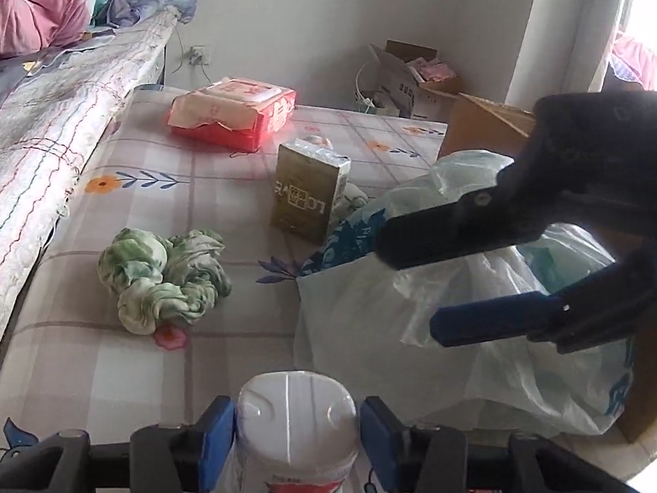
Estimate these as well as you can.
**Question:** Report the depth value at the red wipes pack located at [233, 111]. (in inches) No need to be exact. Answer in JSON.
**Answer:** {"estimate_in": 19}

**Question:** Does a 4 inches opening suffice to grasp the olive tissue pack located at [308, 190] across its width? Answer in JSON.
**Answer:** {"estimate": true}

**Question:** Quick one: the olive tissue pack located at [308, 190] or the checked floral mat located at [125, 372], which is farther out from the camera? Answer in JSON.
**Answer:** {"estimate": "olive tissue pack"}

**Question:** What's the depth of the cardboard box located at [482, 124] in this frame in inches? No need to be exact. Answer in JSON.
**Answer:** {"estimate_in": 16}

